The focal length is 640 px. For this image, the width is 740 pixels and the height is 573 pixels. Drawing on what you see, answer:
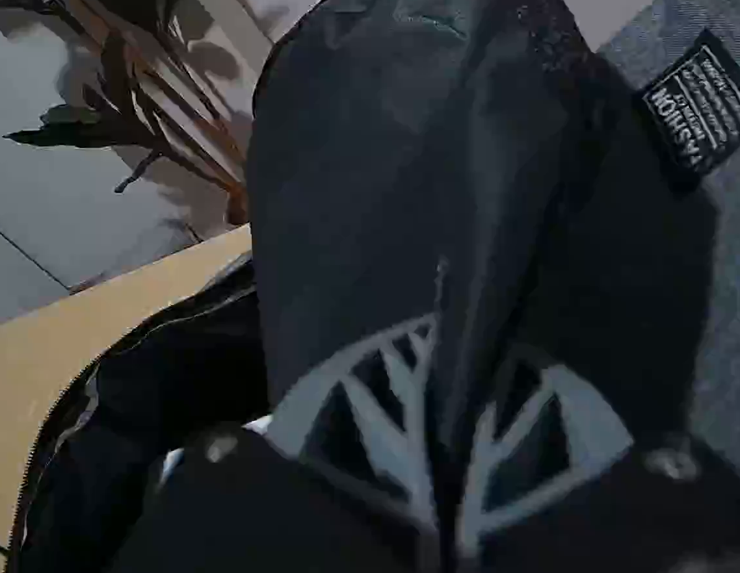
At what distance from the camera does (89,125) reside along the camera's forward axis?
1431 millimetres

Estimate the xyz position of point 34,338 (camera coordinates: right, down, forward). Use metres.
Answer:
(-0.343, 0.059, 0.671)

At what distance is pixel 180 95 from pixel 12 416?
1.065m

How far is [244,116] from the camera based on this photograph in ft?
5.434

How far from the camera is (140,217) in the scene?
2.183 metres

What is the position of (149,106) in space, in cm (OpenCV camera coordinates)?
(-52.5, -40.8, 146.7)

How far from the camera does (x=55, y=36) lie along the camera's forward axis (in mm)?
1501

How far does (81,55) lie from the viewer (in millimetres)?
1541

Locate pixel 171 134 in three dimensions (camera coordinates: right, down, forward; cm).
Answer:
(-51.6, -37.6, 161.9)

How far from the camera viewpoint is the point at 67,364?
604 mm

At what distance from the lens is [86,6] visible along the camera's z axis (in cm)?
131.7

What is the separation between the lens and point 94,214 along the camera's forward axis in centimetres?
218.6

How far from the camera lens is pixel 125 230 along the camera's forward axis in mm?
2238
